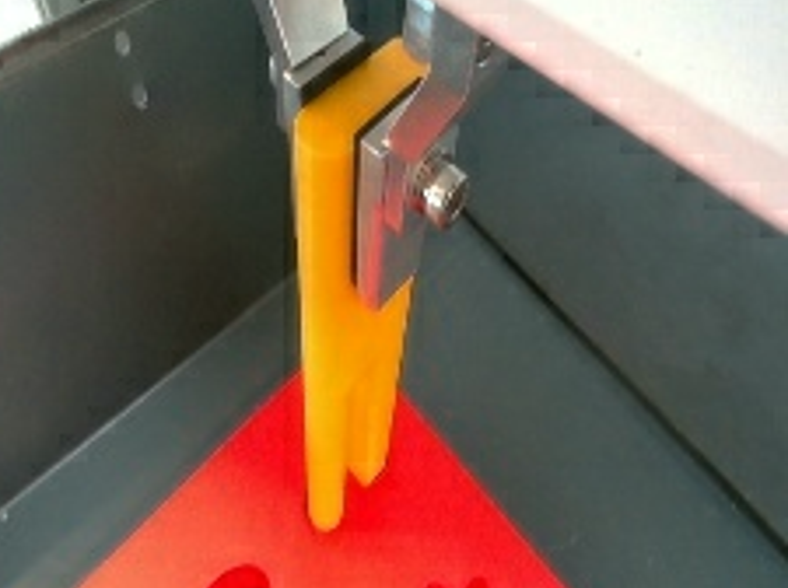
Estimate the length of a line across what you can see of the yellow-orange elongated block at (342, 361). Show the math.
Actual span ≈ 14.6 cm
Edges: (333, 527), (360, 63)
Apparent span = √((360 - 333)² + (527 - 63)²) = 465 px
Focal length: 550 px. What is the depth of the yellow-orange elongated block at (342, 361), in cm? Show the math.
Depth = focal length × actual span / apparent span = 550 × 14.6 / 465 = 17.3 cm
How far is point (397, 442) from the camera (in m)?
0.25
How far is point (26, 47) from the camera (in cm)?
22.2
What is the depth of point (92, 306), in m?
0.28
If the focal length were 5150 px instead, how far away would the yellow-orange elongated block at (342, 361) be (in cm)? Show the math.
Depth = focal length × actual span / apparent span = 5150 × 14.6 / 465 = 161.7 cm
